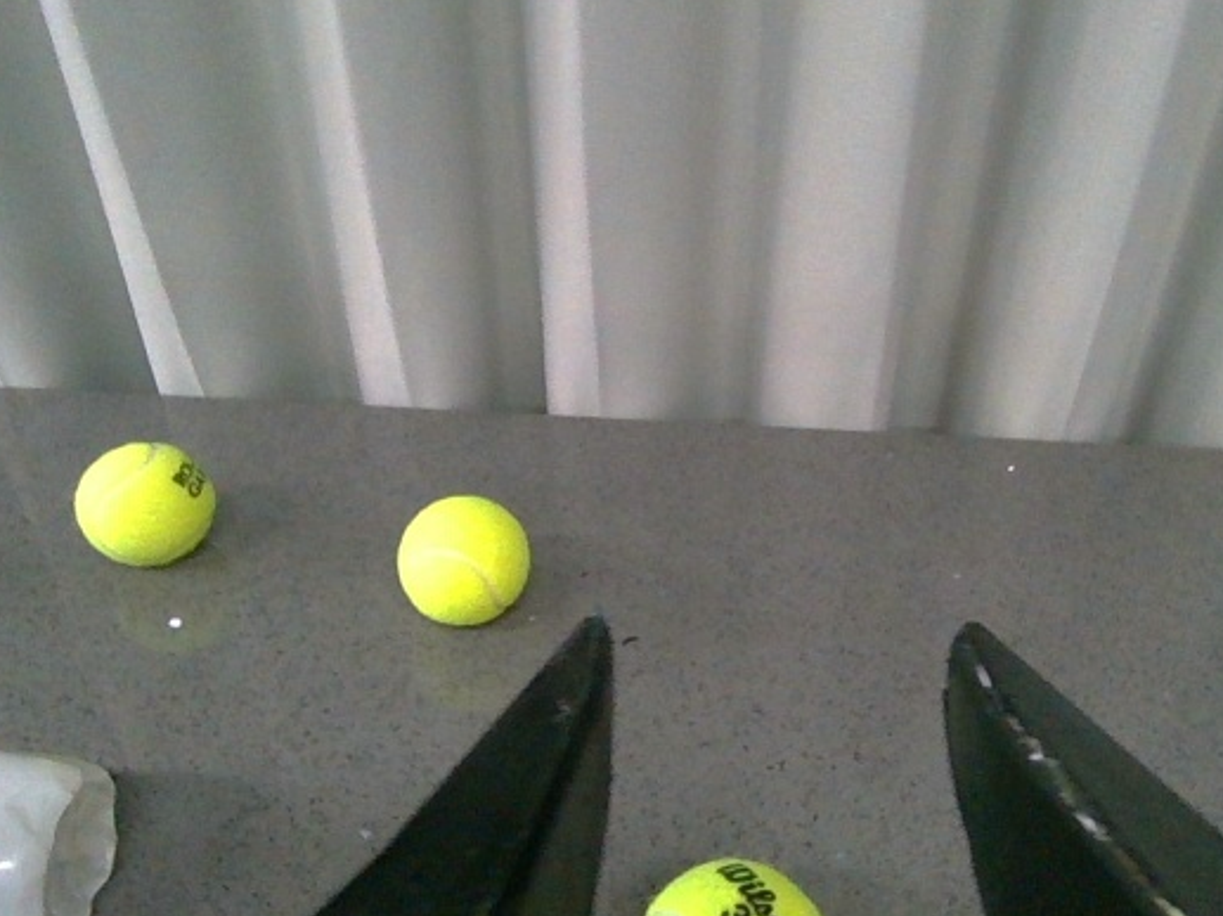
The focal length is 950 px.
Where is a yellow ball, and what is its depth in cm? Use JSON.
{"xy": [462, 555], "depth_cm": 47.3}
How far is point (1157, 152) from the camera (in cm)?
58.7
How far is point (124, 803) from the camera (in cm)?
40.4
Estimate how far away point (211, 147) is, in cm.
62.3
